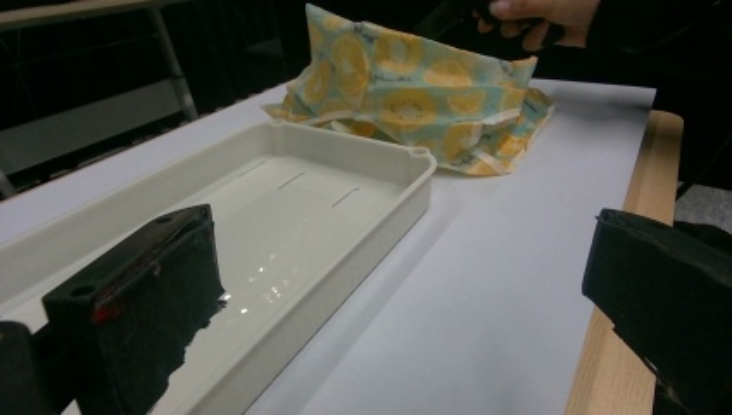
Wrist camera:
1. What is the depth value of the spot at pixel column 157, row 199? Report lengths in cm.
Its depth is about 31.9 cm.
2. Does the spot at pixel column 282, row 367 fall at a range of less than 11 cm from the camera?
no
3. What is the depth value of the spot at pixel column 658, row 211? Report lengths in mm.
Roughly 282 mm from the viewpoint.
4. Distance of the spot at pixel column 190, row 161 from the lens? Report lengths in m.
About 0.338 m from the camera.
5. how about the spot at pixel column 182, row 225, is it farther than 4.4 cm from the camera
yes
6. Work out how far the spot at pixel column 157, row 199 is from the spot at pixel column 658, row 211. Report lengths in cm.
I get 40.3 cm.
